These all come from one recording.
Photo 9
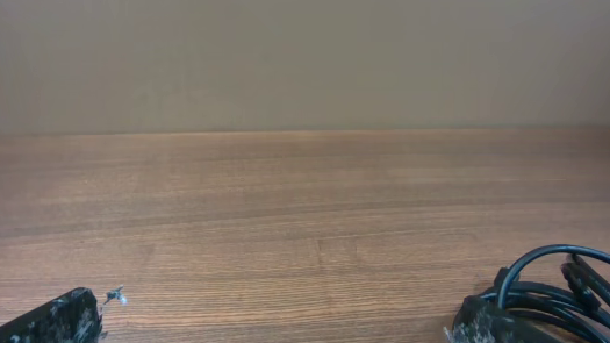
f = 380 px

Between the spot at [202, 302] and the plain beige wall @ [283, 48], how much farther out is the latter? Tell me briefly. Looks like 263 mm.
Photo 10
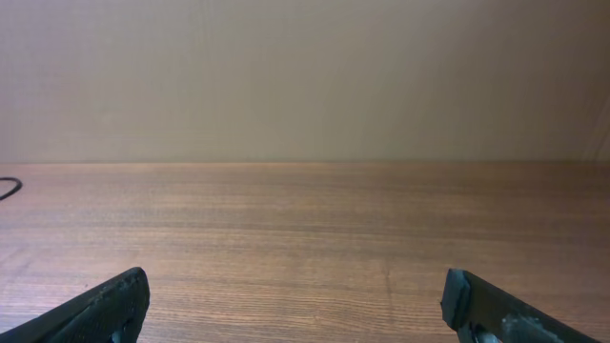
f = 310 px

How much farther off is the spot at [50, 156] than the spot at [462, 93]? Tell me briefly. Roughly 126 mm farther from the camera.
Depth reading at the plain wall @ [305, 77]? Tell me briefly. Around 572 mm.
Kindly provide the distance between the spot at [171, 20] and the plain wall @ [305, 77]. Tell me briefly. Straight line: 259 mm.
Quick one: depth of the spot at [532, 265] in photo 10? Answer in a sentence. That's 350 mm.
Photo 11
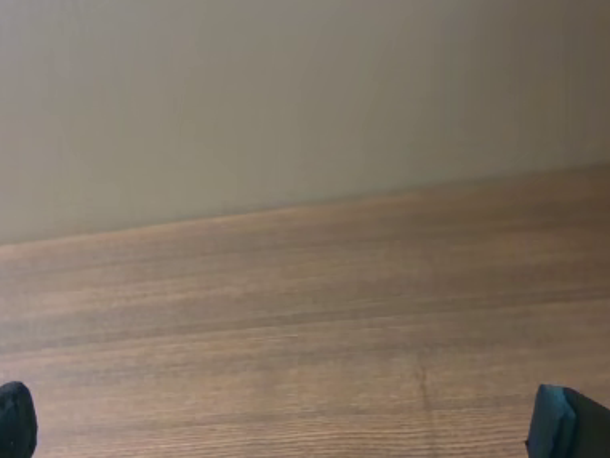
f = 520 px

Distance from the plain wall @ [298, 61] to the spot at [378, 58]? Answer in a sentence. My estimate is 88 mm.
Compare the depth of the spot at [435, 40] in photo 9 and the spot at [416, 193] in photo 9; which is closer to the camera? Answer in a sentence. That would be the spot at [416, 193] in photo 9.
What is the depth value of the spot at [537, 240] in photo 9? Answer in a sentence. Its depth is about 408 mm.
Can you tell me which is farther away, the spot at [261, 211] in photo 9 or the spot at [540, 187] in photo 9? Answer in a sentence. It's the spot at [540, 187] in photo 9.
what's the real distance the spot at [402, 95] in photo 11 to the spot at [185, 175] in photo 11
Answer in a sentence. They're about 273 mm apart.
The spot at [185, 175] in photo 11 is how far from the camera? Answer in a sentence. I'd say 627 mm.
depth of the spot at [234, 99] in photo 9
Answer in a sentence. The spot at [234, 99] in photo 9 sits about 601 mm away.
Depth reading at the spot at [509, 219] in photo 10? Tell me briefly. About 433 mm.
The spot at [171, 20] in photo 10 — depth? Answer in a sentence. Its depth is about 546 mm.
